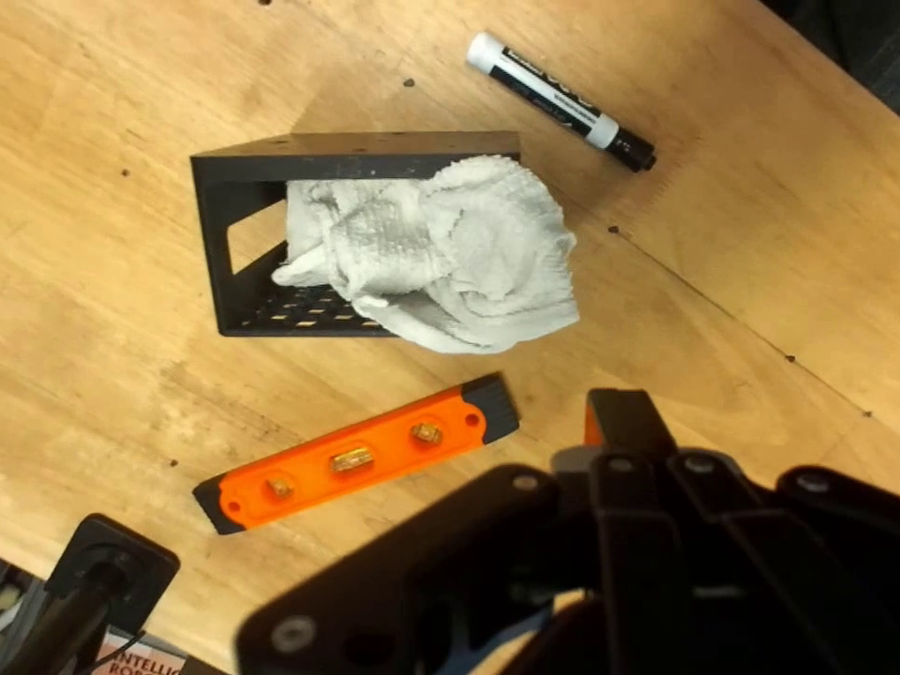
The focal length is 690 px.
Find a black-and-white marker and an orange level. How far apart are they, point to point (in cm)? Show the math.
Black-and-white marker: pixel (560, 101), depth ≈ 37.5 cm
Orange level: pixel (353, 458), depth ≈ 46.3 cm
Difference across the image ≈ 24.7 cm
Depth difference = 46.3 - 37.5 = 8.8 cm
Straight-line distance = √(difference across the image² + depth difference²) = √(24.7² + 8.8²) = 26.2 cm
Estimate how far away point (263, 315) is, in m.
0.327
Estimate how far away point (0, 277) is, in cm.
43.8
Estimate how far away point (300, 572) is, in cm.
51.1
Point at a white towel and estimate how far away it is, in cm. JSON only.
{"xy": [493, 249], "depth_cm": 26.3}
